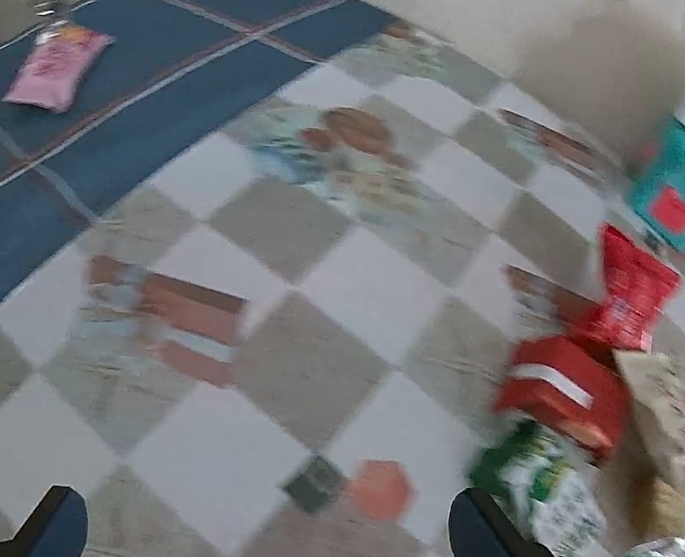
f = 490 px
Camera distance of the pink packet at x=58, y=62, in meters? About 0.294 m from the camera.
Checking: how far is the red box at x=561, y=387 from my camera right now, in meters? 0.226 m from the camera.
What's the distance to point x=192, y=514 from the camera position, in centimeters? Roughly 18.6 cm.
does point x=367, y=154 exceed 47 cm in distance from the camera No
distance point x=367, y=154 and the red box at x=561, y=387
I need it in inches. Best guess: 7.5 in.
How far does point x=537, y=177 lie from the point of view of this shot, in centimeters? 35.5 cm or so.
